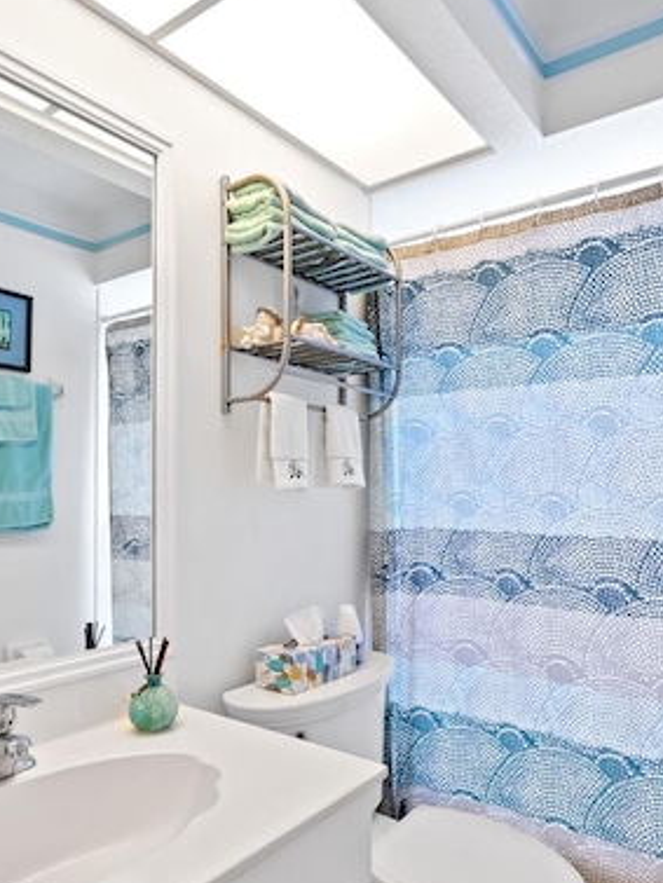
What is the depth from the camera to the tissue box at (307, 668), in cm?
147.0
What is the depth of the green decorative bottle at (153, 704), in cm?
111.6
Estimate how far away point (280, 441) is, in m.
1.459
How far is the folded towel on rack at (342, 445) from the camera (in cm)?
166.6
